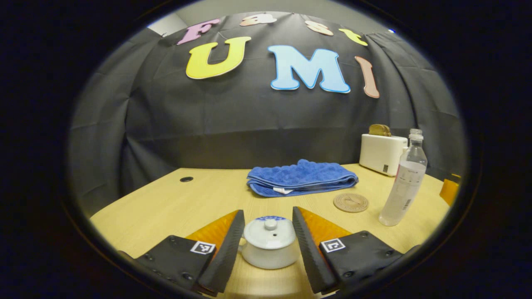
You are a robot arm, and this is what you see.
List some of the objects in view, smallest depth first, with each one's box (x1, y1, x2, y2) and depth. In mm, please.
- orange object: [298, 207, 352, 254], 85 mm
- orange object: [186, 210, 238, 259], 87 mm
- white ceramic pot: [239, 216, 300, 269], 100 mm
- round wooden coaster: [333, 194, 369, 213], 258 mm
- blue towel: [247, 159, 359, 197], 390 mm
- blue letter M: [268, 45, 350, 93], 475 mm

